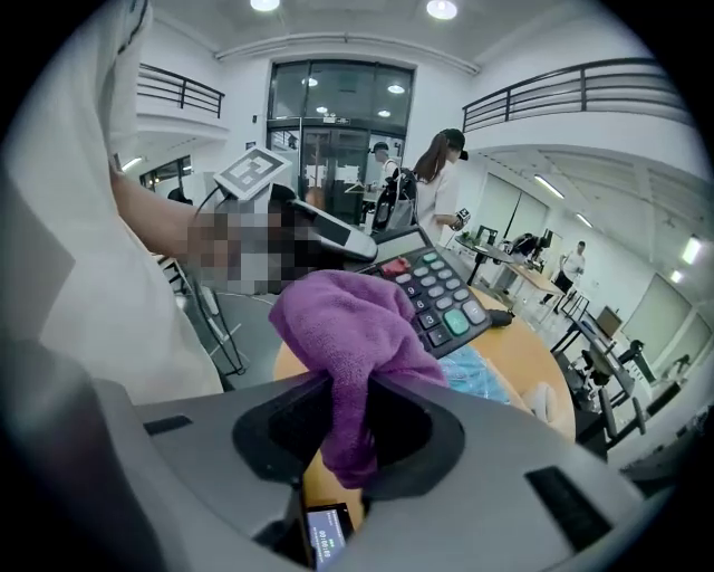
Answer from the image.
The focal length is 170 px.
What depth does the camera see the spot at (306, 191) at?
Around 396.8 centimeters.
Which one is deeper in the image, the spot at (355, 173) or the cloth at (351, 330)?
The spot at (355, 173).
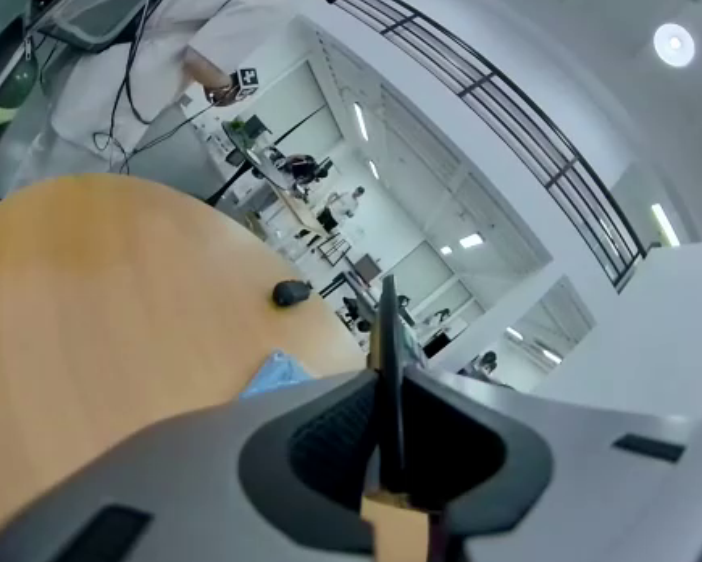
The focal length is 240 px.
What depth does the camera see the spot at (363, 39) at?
Around 220.2 centimeters.
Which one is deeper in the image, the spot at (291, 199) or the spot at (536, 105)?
The spot at (291, 199).
